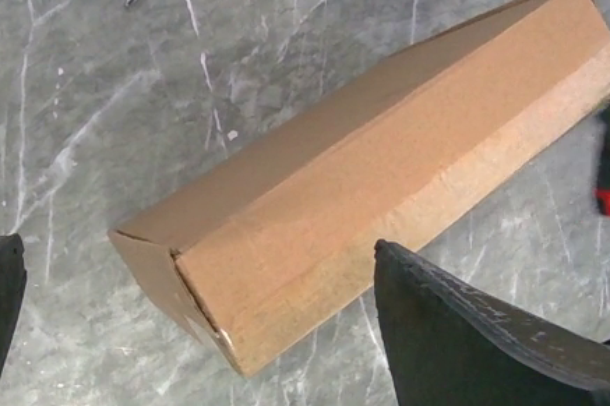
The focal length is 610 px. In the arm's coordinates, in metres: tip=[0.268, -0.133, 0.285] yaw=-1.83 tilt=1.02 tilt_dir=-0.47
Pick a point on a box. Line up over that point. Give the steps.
Box: pixel (246, 251)
Going straight down, the gripper lands at: (85, 242)
Error right in the picture ≈ 0.046 m
Error up in the picture ≈ -0.002 m
Picture right, in the arm's axes = (cos(yaw), sin(yaw)) = (cos(-1.83), sin(-1.83)) = (-0.256, -0.967)
Picture up, in the arm's axes = (-sin(yaw), cos(yaw)) = (0.967, -0.256)
Move = error right · picture right + error up · picture up = 0.046 · (-0.256, -0.967) + (-0.002) · (0.967, -0.256) = (-0.014, -0.044) m
Goal = tip + move = (0.268, -0.133) + (-0.014, -0.044) = (0.254, -0.177) m
Distance to move = √((-0.014)² + (-0.044)²) = 0.046 m
Already lined up (within 0.02 m)? 0.046 ≥ 0.02, so no
